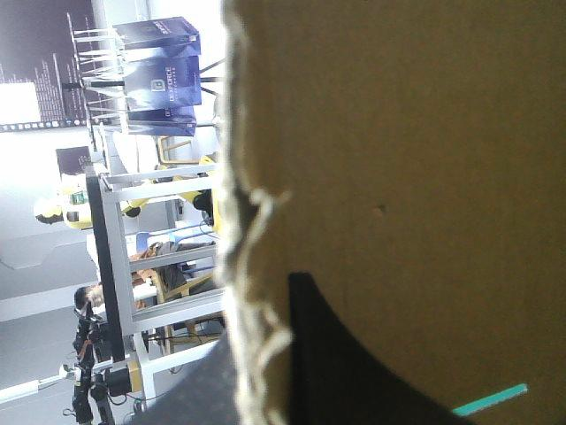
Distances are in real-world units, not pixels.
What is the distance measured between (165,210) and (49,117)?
119.6cm

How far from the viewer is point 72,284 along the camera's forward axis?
404.0 centimetres

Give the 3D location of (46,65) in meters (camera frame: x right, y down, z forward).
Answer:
(-1.840, -0.994, 3.494)

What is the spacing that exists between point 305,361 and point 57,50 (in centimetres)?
402.0

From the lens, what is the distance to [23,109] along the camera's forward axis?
138.59 inches

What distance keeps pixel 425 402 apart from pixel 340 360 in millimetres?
17

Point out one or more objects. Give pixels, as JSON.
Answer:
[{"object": "board", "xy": [399, 159]}]

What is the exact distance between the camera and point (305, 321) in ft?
0.294

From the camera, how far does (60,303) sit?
400.9 centimetres

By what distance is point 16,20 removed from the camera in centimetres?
336.3

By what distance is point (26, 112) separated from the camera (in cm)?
353.0

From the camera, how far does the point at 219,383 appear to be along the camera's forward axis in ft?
0.228

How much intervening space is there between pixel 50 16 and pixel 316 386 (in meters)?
4.069

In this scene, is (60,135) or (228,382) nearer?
(228,382)

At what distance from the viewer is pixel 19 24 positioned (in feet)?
11.071

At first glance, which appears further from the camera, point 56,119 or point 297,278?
point 56,119

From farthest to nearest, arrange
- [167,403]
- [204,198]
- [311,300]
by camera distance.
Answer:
[204,198]
[311,300]
[167,403]

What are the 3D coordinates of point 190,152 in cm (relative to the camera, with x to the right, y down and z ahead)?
(-77.8, -33.3, 383.4)
